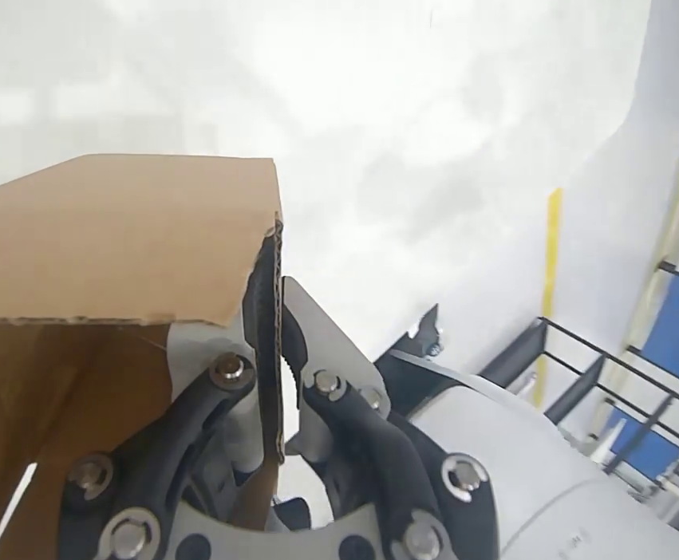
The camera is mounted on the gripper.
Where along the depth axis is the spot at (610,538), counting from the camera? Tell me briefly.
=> Approximately 395mm.
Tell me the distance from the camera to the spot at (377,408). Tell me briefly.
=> Estimated at 88mm.
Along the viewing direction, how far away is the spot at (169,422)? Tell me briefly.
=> I'd estimate 75mm.
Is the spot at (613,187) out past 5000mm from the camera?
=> nope
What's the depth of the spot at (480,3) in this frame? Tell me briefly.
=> That's 292mm.
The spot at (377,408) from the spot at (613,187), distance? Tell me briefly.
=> Close to 2631mm.
